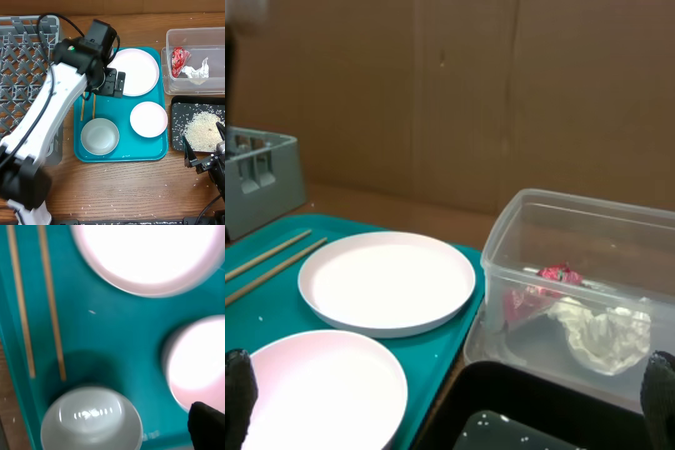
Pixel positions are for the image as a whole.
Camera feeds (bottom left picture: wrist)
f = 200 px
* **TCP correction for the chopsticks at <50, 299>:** 2 inches to the left, 0 inches up
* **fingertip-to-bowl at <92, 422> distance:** 8 inches
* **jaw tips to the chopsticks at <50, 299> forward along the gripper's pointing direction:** 7 inches
